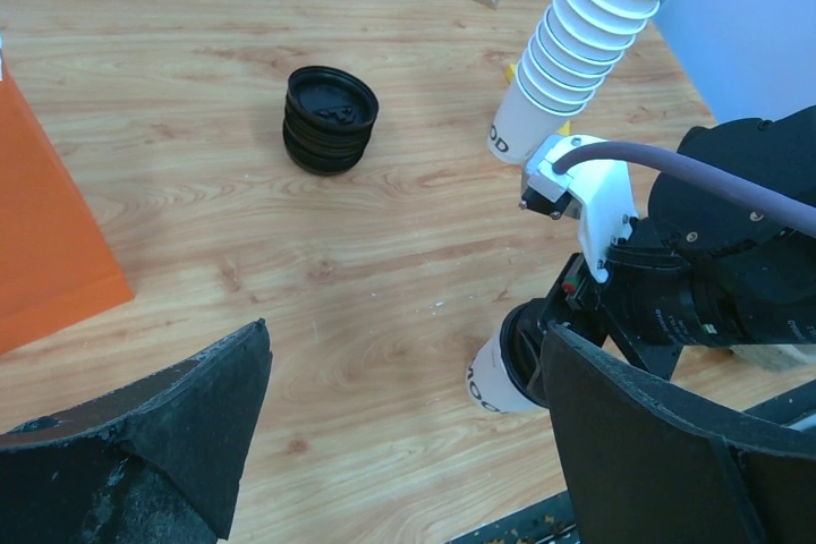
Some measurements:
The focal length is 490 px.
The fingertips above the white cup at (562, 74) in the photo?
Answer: no
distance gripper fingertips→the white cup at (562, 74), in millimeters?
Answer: 435 millimetres
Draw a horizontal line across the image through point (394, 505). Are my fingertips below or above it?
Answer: above
